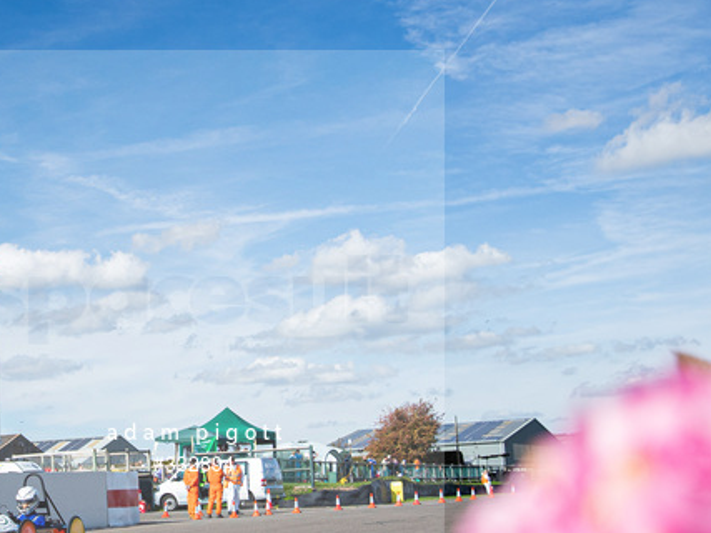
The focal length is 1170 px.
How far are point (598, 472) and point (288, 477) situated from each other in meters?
62.9

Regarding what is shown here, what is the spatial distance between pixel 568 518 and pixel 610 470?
1.4 inches

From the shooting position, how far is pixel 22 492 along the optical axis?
48.1ft

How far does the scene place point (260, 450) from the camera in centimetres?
6170

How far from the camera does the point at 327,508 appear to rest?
4218 cm

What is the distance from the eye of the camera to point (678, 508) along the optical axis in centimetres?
65

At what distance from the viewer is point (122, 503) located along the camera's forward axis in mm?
29119

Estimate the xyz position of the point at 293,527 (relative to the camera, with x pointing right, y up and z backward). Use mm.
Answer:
(-1245, -5255, -23505)

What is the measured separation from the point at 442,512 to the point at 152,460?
36299 millimetres

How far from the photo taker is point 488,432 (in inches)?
2465

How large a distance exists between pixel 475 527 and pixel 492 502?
0.08 ft

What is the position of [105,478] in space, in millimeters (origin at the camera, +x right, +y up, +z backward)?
(-6113, -5223, -28118)

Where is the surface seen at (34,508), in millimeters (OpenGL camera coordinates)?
(-4236, -3211, -15015)

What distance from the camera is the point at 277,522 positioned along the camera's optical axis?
89.8 feet

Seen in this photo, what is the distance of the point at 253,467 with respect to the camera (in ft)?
145

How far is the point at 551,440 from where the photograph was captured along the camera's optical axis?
35.0 inches
